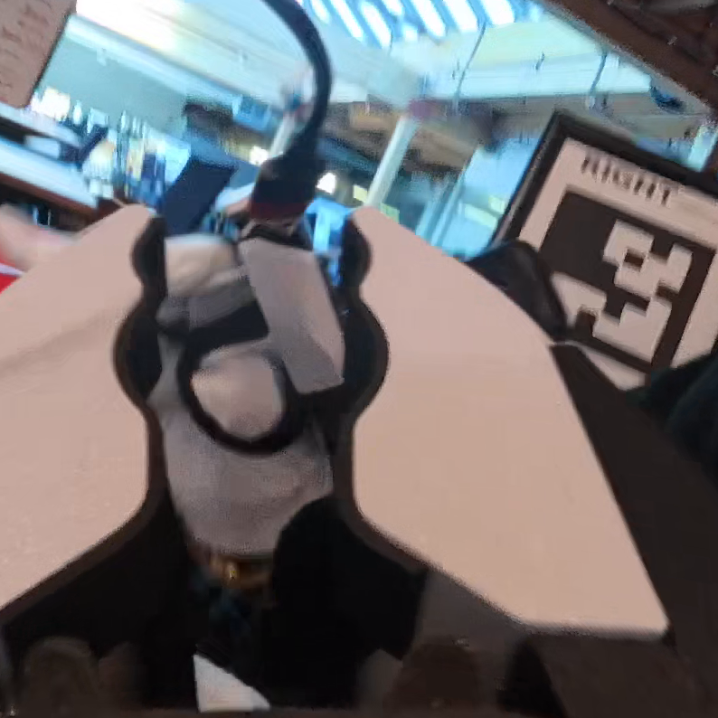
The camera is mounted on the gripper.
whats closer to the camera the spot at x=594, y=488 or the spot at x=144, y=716 the spot at x=144, y=716
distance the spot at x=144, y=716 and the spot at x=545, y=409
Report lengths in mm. 54 mm
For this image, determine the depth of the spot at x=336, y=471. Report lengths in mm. 80 mm
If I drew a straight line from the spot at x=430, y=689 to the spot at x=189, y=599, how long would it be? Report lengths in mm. 292 mm
